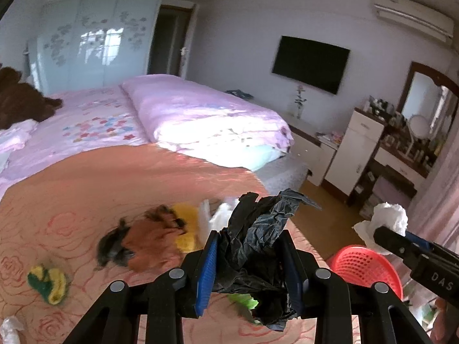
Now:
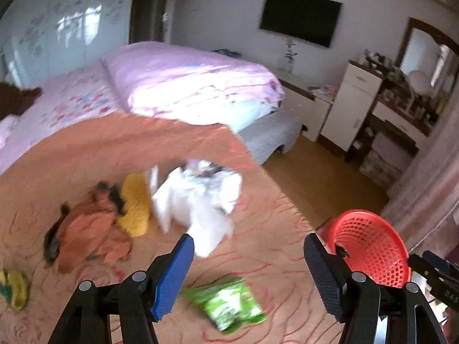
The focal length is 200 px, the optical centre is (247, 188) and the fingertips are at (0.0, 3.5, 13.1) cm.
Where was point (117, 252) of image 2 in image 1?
[173, 262]
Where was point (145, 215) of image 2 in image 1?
[193, 236]
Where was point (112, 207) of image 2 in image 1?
[176, 226]
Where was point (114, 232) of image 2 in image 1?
[172, 246]
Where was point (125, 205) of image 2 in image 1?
[185, 226]
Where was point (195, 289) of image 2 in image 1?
[239, 292]
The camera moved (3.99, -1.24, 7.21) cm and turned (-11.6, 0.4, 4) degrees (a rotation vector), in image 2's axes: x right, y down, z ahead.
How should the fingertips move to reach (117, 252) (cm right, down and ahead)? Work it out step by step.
In image 1: (173, 262)
Lens distortion: too large to triangulate
Depth ≈ 15.1 cm
Right of the camera ≈ -12.2 cm
Down from the camera ≈ 6.0 cm
Offset = (right, down, depth) - fingertips = (-12.2, 6.0, 15.1) - (0.0, 3.5, 13.1) = (-12.2, 2.5, 2.0) cm
Between the fingers? no
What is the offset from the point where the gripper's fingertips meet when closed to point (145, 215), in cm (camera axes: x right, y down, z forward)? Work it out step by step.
In image 1: (193, 236)
Lens distortion: too large to triangulate
Depth ≈ 20.0 cm
Right of the camera ≈ -11.3 cm
Down from the camera ≈ 3.0 cm
Offset = (right, down, depth) - fingertips = (-11.3, 3.0, 20.0) - (0.0, 3.5, 13.1) = (-11.3, -0.5, 6.9) cm
Between the fingers? no
